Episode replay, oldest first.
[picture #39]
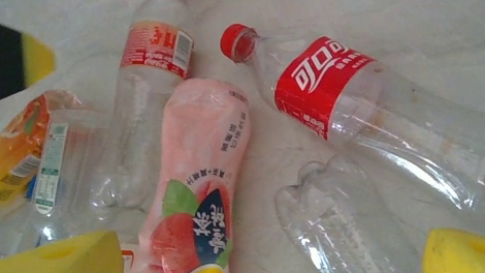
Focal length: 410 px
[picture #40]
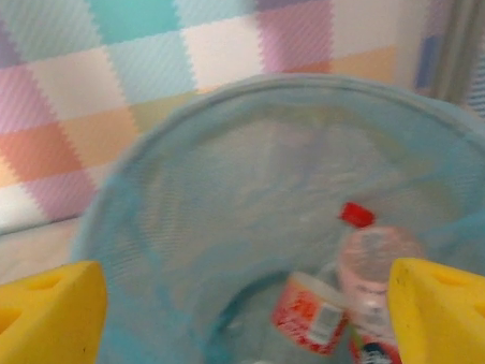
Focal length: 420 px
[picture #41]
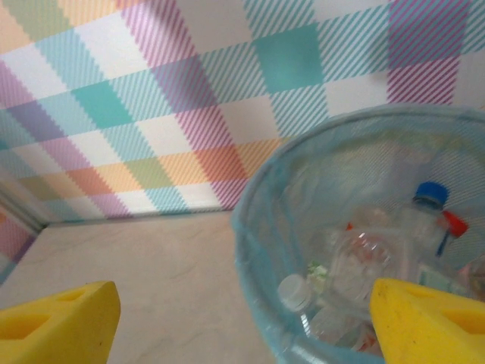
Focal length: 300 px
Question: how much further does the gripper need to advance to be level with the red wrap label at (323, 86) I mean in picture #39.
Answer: That'd be 6.5 in.

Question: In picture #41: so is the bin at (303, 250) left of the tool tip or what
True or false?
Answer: false

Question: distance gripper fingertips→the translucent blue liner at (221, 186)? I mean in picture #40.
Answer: 11.4 in.

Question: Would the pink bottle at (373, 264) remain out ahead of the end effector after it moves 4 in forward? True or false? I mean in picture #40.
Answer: true

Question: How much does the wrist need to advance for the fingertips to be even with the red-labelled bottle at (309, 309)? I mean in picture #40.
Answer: Approximately 7.2 in.

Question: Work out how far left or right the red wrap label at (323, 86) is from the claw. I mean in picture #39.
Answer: 1.4 in to the right or so.

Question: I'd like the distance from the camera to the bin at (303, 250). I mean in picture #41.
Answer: It's 14.0 in away.

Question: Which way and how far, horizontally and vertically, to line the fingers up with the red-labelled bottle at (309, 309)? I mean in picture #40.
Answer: Move 2.3 in to the right and 9.0 in down.

